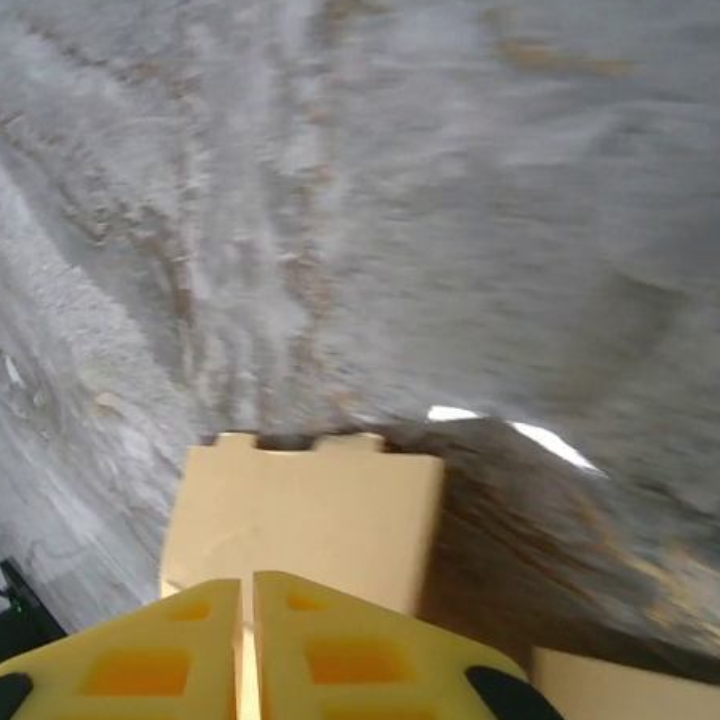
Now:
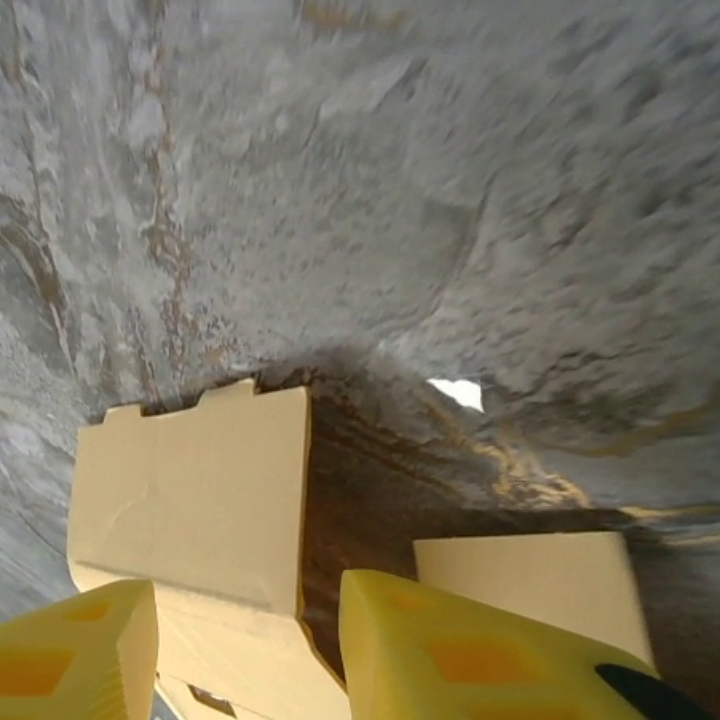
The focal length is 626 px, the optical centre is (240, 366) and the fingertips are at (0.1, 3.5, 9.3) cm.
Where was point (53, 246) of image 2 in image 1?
[191, 264]
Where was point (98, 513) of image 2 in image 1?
[197, 535]
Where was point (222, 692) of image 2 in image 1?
out of view
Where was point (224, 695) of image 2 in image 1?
out of view
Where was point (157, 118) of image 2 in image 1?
[314, 150]
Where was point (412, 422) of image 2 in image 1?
[555, 516]
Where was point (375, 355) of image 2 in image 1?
[522, 435]
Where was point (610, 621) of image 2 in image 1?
out of view
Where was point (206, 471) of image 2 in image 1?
[313, 522]
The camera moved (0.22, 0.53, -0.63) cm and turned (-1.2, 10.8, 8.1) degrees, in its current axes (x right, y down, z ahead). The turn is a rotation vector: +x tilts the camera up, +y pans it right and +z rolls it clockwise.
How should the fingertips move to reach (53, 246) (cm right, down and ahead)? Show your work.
Same point in image 1: (191, 264)
Lens distortion: small
Without the rotation = (191, 264) rotated by (1.2, -10.8, -8.1) degrees = (53, 263)
Shift in y = 263 − 246 = 17 px
Pixels from centre = 263 − 366 = -103 px
Depth = (focal length × move down − pixels from centre × move ahead) ÷ shift = (626 × 0.53 − (-103) × (-0.63)) ÷ 17 = (331.78 − 64.89) ÷ 17 = 266.89 ÷ 17 = 15.7 cm
Right of the camera = (x − centre x) × depth ÷ focal length = (53 − 240) × 15.7 ÷ 626 = -4.7 cm
Down from the camera = (y − centre y) × depth ÷ focal length = (246 − 366) × 15.7 ÷ 626 = -3.0 cm
Offset = (right, down, depth) − fingertips = (-4.7, -3.0, 15.7) − (0.1, 3.5, 9.3) = (-4.8, -6.5, 6.4) cm
Between the fingers? no
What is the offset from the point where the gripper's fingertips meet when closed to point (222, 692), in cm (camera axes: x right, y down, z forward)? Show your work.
Same point in image 1: out of view, so can't triangulate
Depth by eye ≈ 14.9 cm
Right of the camera = (x − centre x) × depth ÷ focal length = (222 − 240) × 14.9 ÷ 626 = -0.4 cm
Down from the camera = (y − centre y) × depth ÷ focal length = (692 − 366) × 14.9 ÷ 626 = 7.8 cm
Offset = (right, down, depth) − fingertips = (-0.4, 7.8, 14.9) − (0.1, 3.5, 9.3) = (-0.5, 4.3, 5.6) cm
Between the fingers? no
